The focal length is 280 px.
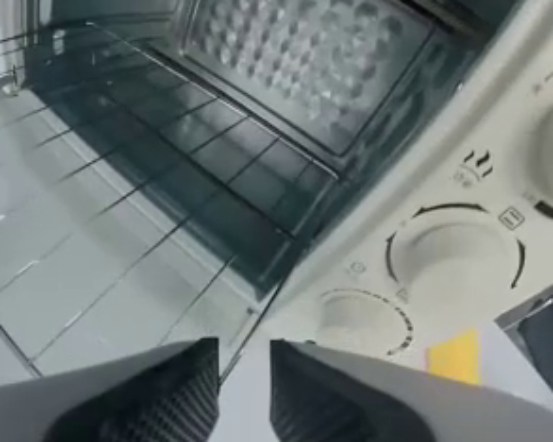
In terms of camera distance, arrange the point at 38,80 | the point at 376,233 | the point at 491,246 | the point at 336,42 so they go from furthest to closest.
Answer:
the point at 336,42, the point at 38,80, the point at 376,233, the point at 491,246

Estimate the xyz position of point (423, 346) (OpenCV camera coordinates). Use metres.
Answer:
(0.078, 0.066, 0.138)

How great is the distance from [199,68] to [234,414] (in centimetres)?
42.1

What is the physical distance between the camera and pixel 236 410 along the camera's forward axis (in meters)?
0.177

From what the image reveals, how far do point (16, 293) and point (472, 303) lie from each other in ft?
0.827

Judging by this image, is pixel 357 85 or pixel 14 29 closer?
pixel 14 29

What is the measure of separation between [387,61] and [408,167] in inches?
9.94

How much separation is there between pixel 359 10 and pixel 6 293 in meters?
0.409

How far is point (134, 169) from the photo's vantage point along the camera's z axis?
22.5 centimetres

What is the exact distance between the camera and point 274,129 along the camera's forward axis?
37.9 cm

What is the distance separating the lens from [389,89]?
29.8cm

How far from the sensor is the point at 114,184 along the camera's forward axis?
8.07 inches

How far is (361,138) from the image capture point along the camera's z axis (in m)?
0.348

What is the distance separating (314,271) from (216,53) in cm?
35.8

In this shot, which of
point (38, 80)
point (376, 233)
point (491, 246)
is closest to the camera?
point (491, 246)

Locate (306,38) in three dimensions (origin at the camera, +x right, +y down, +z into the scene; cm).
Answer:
(4.1, -21.7, 30.4)

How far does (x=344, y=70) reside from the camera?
309 mm

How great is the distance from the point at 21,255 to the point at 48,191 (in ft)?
0.188

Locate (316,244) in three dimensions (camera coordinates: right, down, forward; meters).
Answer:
(0.021, 0.013, 0.151)

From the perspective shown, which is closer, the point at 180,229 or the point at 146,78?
the point at 180,229

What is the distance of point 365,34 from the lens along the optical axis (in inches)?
10.83

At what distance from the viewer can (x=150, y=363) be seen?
79 millimetres

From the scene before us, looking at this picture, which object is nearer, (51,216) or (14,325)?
(14,325)
